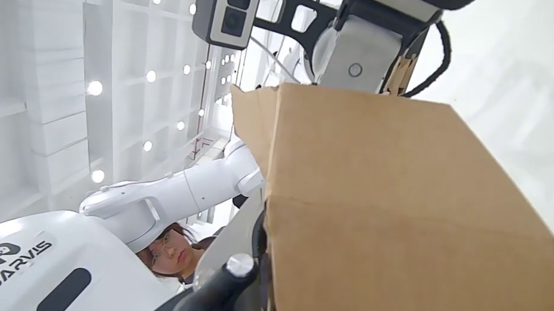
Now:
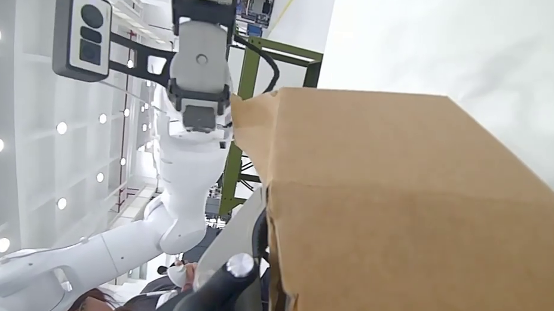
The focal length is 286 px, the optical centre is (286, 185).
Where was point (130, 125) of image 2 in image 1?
[210, 77]
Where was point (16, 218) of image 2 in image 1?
[110, 155]
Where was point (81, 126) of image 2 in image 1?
[168, 75]
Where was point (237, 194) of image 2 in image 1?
hidden
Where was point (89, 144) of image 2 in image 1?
[174, 93]
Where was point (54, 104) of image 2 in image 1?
[145, 53]
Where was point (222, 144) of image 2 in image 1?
hidden
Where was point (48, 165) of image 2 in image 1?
[138, 110]
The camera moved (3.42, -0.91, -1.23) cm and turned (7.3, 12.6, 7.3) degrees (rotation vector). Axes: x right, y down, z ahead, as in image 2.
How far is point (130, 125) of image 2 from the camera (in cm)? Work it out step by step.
Match in image 1: (210, 77)
Lens distortion: small
With the camera's turn undone = (210, 77) rotated by (-7.3, -12.6, -7.3) degrees = (130, 124)
Shift in y = 124 - 125 = -1 px, too small to triangulate
Depth by eye ≈ 664.8 cm
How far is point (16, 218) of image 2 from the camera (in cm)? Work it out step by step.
Match in image 1: (110, 155)
Lens distortion: too large to triangulate
Depth by eye ≈ 430.1 cm
